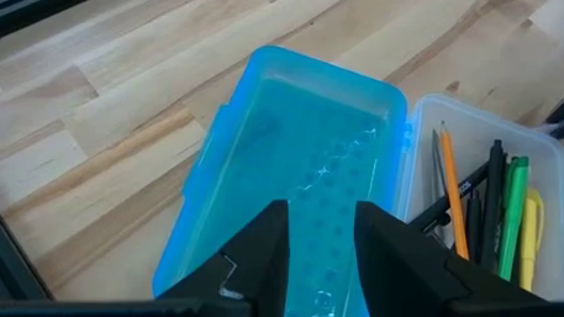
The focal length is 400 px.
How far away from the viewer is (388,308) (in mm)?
81

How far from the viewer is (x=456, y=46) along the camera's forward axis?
0.397 metres

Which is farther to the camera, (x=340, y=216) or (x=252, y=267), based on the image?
(x=340, y=216)

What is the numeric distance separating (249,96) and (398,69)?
0.144 m

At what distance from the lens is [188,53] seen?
355mm

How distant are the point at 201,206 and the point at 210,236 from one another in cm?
2.3

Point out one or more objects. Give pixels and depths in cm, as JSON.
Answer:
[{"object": "tray", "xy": [555, 189], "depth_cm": 32.1}, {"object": "green marker", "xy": [515, 212], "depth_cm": 30.5}, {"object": "orange pencil", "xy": [449, 189], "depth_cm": 30.8}]

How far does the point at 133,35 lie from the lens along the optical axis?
14.13 inches

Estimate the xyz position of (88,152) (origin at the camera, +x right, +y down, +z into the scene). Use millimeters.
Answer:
(-150, -5, 310)

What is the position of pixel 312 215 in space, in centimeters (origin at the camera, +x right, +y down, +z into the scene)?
(2.4, 4.4, 31.1)

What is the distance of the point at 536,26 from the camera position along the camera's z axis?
420 mm

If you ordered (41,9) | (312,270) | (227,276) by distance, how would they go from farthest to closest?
(41,9)
(312,270)
(227,276)

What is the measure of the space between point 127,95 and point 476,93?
0.313 m

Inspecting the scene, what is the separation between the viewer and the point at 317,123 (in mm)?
345

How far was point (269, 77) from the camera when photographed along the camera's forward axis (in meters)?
0.360

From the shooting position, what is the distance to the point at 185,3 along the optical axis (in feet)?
1.254

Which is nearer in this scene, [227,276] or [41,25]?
[227,276]

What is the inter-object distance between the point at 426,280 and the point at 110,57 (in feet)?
1.141
